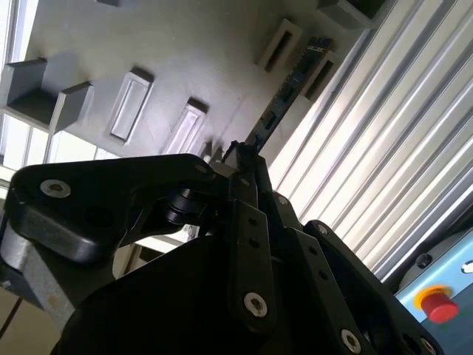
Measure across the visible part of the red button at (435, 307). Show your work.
Physical size ≈ 3.6 cm
Edges: (427, 287), (442, 323)
Size in pixels = sqrt((442 - 427)^2 + (323 - 287)^2) = 39 px
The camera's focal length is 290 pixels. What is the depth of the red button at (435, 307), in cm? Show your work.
Distance from the camera = focal length * physical size / size in pixels = 290 * 3.6 / 39 = 26.8 cm
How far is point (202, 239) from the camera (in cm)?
8.7
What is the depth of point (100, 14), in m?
0.201
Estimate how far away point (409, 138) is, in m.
0.261
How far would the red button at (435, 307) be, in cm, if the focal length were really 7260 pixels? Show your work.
Distance from the camera = focal length * physical size / size in pixels = 7260 * 3.6 / 39 = 670.2 cm
